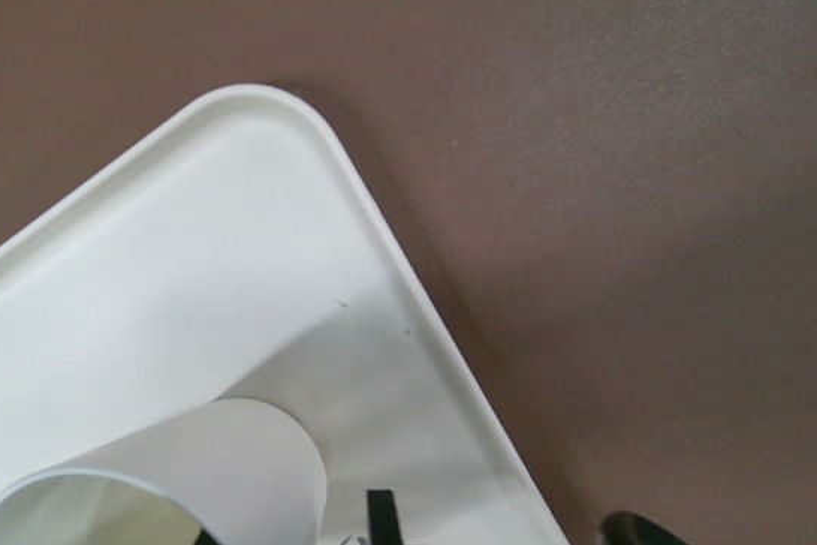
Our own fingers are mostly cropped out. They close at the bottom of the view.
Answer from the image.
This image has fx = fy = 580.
> Are the gripper fingertips closer than 2 inches to the tray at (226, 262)? Write 1 for yes and 0 for no.
0
